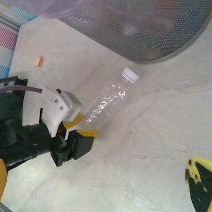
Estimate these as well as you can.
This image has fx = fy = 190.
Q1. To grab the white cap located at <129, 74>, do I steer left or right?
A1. Right

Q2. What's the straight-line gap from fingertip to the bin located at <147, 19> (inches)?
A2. 8.7 inches

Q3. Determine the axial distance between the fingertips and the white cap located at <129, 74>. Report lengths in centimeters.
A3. 30.8 centimeters

